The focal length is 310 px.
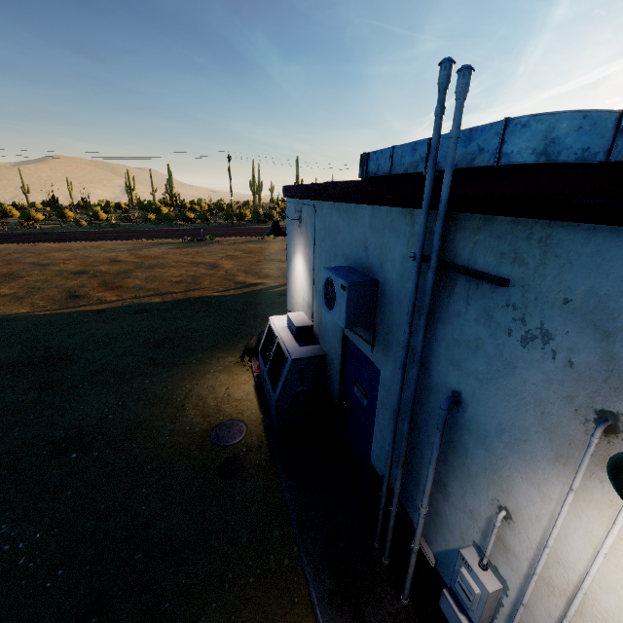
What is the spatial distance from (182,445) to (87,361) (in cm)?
496

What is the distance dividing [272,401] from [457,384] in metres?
4.06

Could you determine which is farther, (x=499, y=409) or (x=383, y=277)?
(x=383, y=277)

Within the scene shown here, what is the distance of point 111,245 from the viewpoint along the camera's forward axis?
24391mm

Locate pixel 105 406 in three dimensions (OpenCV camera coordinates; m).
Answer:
(-4.43, 2.04, 6.70)

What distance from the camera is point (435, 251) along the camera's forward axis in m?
2.40

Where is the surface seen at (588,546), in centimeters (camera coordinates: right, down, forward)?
(146, 124, 165)

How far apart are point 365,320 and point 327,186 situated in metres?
2.17

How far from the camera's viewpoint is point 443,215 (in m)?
2.30

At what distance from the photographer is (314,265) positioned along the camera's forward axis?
223 inches

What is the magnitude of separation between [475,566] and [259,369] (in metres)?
5.89

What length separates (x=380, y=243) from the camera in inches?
134

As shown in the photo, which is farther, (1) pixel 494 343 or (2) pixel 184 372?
(2) pixel 184 372

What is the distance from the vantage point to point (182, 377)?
7711 mm

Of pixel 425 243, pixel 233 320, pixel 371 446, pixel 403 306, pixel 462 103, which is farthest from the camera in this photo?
pixel 233 320

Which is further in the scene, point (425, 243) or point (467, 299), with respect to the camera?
point (425, 243)

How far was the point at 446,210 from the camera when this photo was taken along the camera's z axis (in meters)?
2.29

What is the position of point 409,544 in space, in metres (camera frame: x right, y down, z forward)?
(1.06, 2.52, 3.36)

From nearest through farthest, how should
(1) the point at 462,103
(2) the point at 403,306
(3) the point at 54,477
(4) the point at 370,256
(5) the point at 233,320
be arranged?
1. (1) the point at 462,103
2. (2) the point at 403,306
3. (4) the point at 370,256
4. (3) the point at 54,477
5. (5) the point at 233,320

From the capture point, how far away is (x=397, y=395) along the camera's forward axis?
3096 millimetres

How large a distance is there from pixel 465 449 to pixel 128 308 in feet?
43.2

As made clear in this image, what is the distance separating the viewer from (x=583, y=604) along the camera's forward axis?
169cm

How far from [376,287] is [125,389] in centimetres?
672
